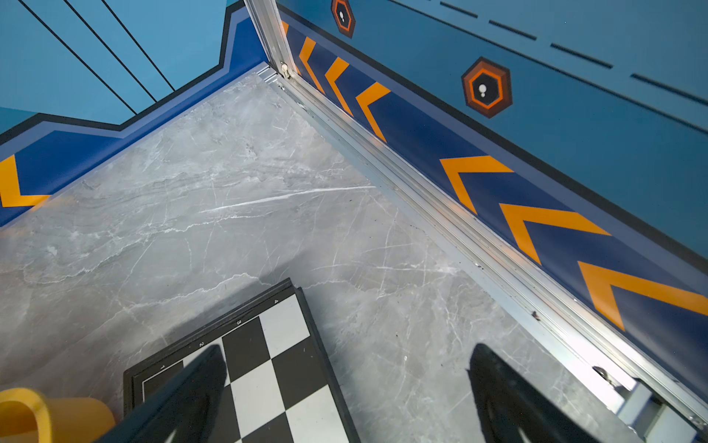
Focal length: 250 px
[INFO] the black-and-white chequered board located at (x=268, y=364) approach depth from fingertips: 7 cm
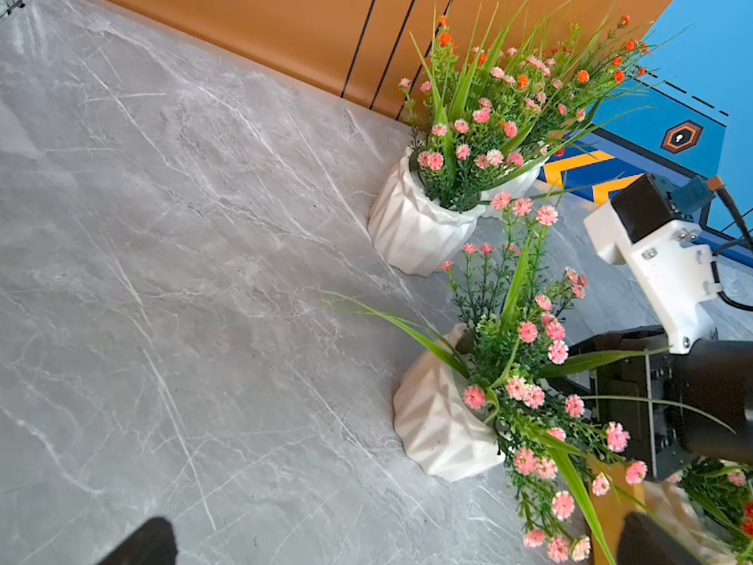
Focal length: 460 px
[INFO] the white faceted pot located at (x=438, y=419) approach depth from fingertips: 17 cm
